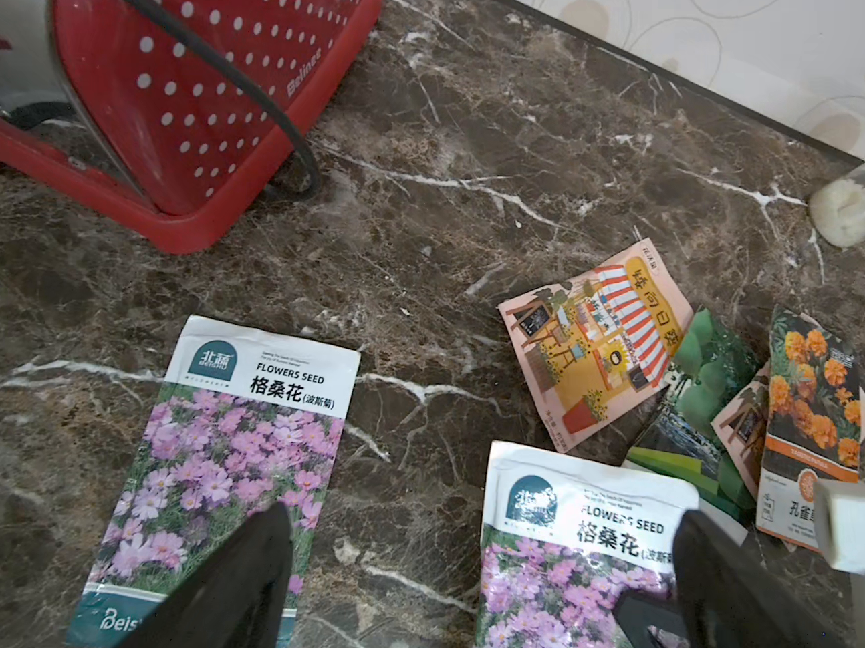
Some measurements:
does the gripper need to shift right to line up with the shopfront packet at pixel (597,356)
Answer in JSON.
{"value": true}
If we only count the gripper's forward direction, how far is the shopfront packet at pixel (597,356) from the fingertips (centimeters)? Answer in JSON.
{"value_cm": 23.3}
